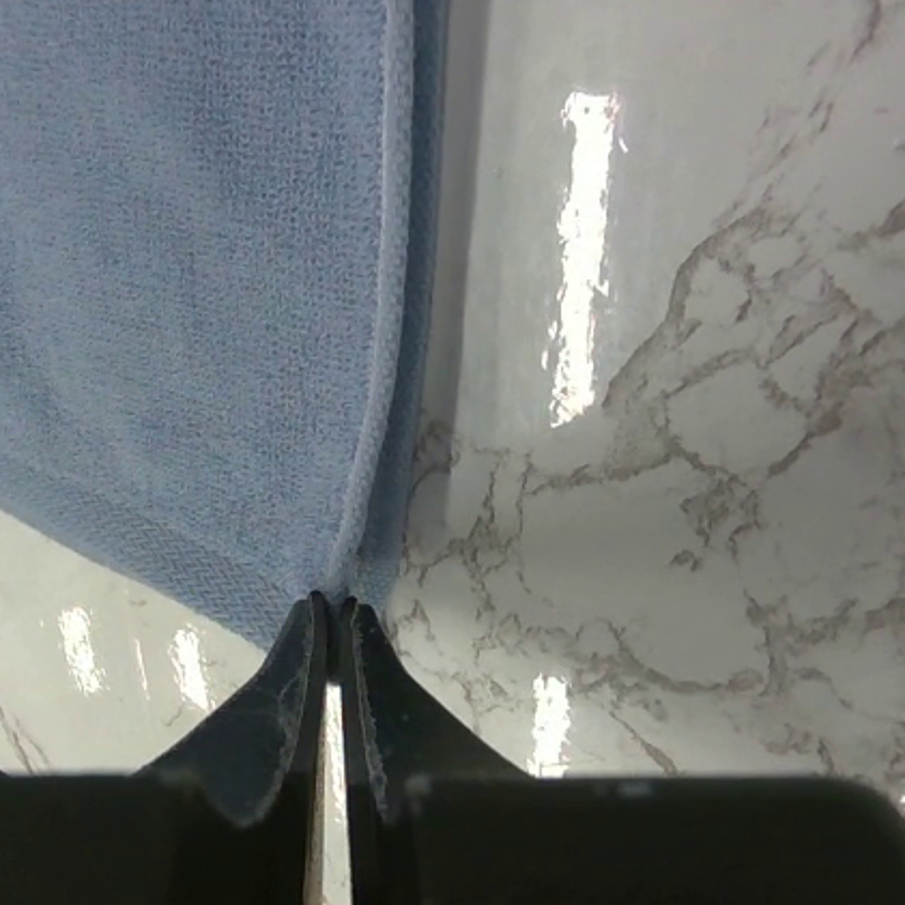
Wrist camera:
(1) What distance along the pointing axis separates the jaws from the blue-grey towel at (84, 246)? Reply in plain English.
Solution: To be level with the blue-grey towel, the gripper must still advance 69 mm.
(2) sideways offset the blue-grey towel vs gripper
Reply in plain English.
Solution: For the fingers to line up with the blue-grey towel, the hand should shift 50 mm to the left.
